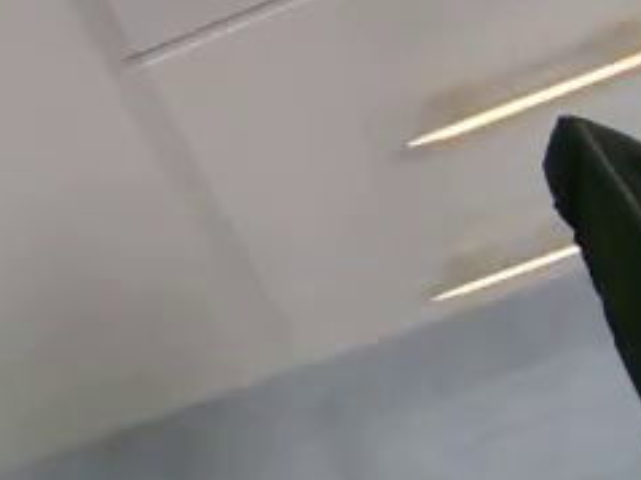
**The surface at column 358, row 457 — depth (millimetres)? Tell me briefly.**
879 millimeters, roughly.

**Estimate how far from the lens the surface at column 502, row 199 is. Answer in millimetres. Tell me briefly.**
I'd say 645 millimeters.

**Can you see whether the surface at column 272, row 191 or the surface at column 130, row 352 is farther from the camera? Tell me briefly.**
It would be the surface at column 130, row 352.

**Guess how far the surface at column 513, row 218 is from the lens. Answer in millimetres. Tell me briefly.**
It's 675 millimeters away.

